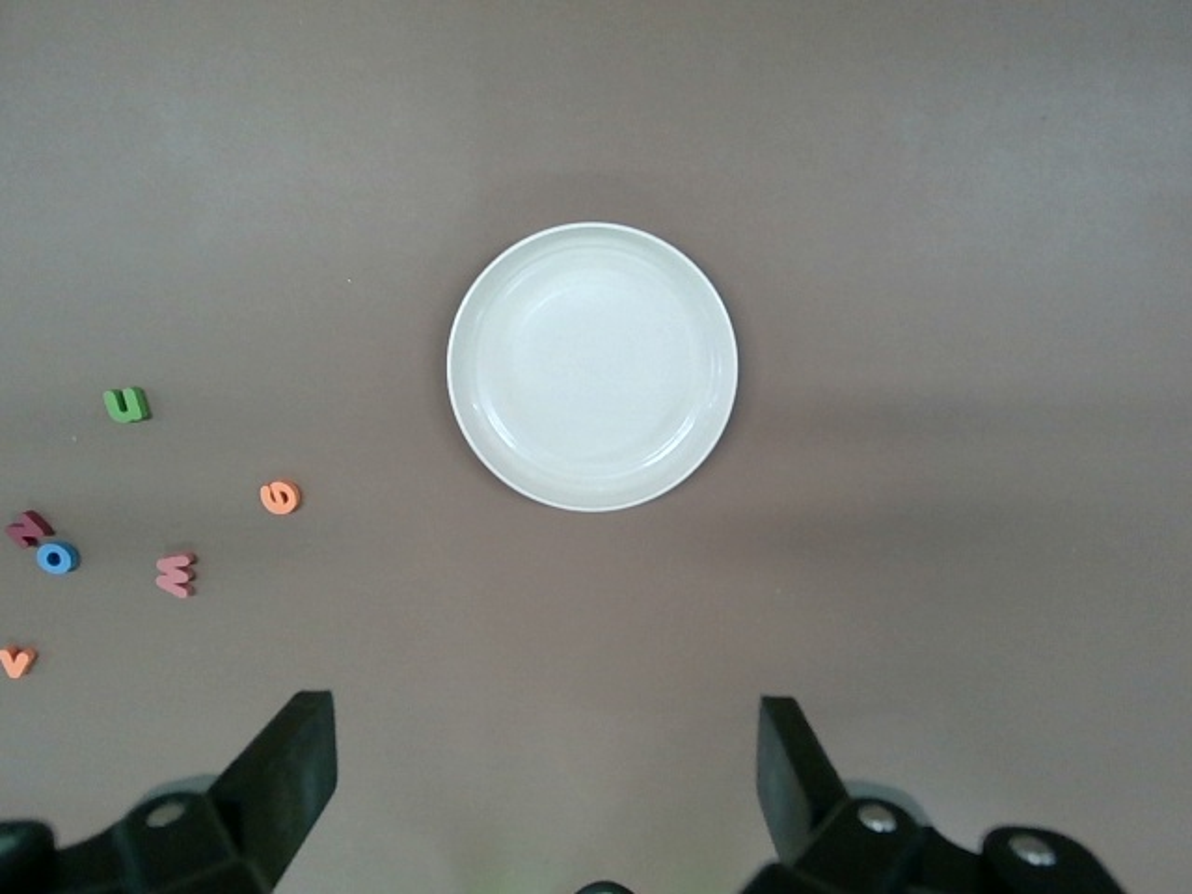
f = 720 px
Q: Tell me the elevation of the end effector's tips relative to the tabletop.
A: ~371 mm
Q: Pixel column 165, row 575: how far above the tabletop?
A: ~0 mm
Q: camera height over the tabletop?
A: ~513 mm
